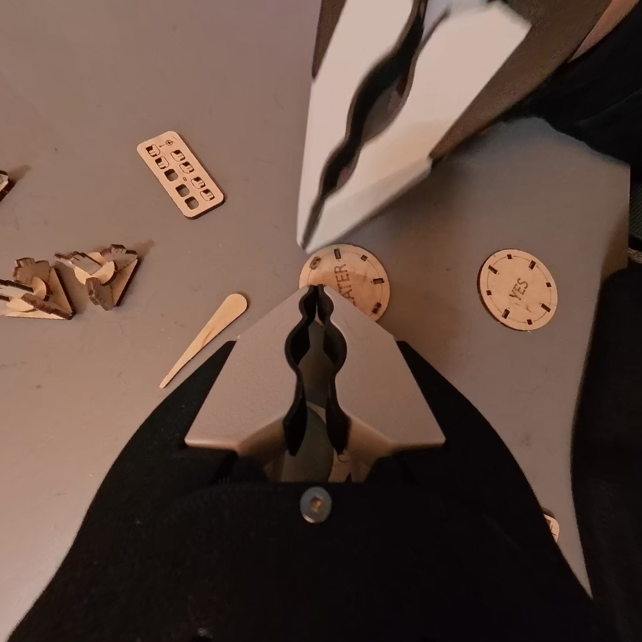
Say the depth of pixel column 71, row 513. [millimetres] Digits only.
119
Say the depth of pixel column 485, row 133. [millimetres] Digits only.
192
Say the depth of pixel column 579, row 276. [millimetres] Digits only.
179
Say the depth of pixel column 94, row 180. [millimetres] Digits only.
149
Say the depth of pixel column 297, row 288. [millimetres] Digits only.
153
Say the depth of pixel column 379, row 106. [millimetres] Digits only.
139
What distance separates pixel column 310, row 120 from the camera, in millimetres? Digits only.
113
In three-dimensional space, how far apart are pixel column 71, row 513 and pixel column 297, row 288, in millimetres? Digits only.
146
